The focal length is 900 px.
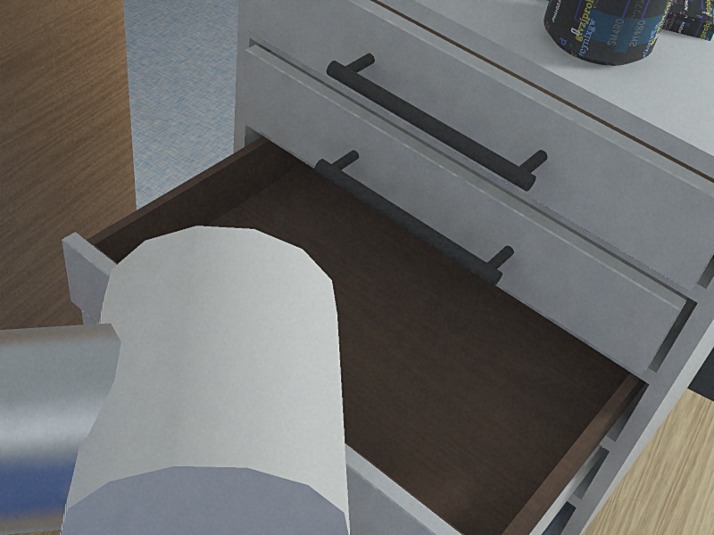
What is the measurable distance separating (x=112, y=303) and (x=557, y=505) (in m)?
0.438

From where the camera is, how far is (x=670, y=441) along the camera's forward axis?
0.919m

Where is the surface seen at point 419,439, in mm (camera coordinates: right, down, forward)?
(46, 125, 655)

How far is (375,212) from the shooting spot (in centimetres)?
82.2

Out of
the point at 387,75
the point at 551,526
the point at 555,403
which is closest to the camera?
the point at 387,75

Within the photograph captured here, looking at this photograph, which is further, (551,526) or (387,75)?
(551,526)

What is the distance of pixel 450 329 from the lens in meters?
0.733

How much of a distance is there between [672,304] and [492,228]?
133mm

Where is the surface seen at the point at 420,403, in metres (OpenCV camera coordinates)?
(0.048, 0.103, 0.678)

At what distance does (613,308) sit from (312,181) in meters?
0.340

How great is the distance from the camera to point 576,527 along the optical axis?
2.499 feet

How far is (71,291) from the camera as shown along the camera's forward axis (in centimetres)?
69.4

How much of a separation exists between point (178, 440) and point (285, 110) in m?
0.460

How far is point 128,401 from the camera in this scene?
0.308 meters

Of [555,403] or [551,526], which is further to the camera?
[551,526]

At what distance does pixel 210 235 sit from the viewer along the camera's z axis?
1.170ft

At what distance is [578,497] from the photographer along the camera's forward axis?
0.741 meters

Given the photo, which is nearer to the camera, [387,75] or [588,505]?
[387,75]

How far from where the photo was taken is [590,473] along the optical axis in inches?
29.89

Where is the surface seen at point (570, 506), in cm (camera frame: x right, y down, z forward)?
(19.8, 22.2, 83.1)

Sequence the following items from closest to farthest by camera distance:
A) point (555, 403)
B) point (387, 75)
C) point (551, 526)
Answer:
1. point (387, 75)
2. point (555, 403)
3. point (551, 526)

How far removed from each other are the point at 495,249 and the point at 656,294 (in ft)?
0.390

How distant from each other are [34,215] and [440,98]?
707 millimetres
